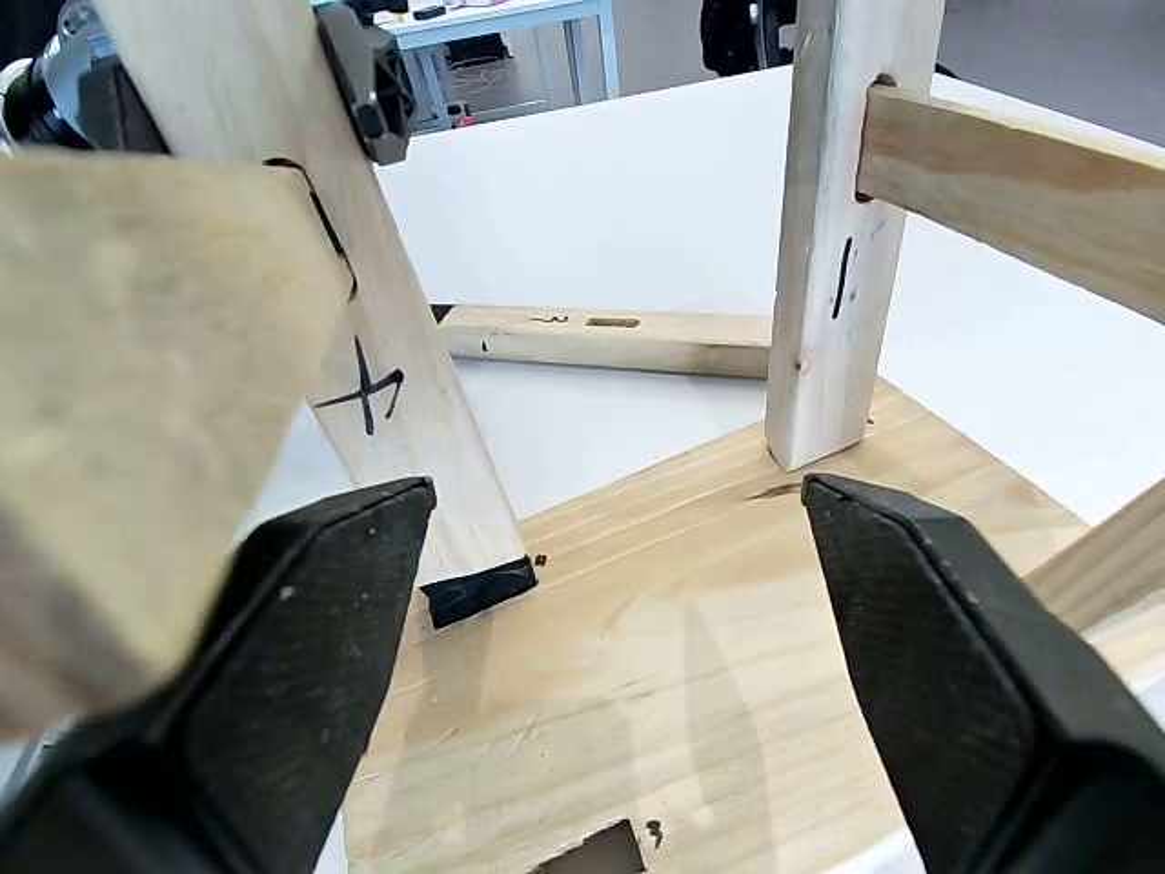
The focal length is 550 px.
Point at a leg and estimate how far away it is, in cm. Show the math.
Position in the image: (840, 241)
Endpoints: (783, 221), (900, 240)
Size in pixels = sqrt((900 - 783)^2 + (240 - 221)^2) = 119 px
True size ≈ 3.8 cm
Depth = focal length * true size / size in pixels = 550 * 3.8 / 119 = 17.6 cm
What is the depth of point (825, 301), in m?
0.187
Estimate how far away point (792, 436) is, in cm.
21.4
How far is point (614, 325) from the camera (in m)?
0.308
